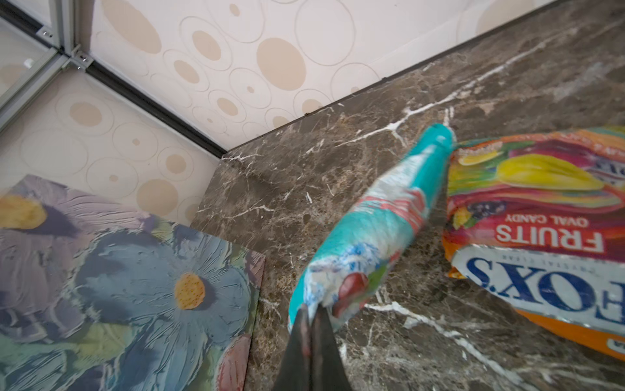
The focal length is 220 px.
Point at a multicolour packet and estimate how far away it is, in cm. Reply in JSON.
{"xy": [534, 234], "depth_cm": 13.6}
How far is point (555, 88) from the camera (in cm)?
20.2
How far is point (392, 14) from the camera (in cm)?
31.8
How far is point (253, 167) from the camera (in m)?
0.543
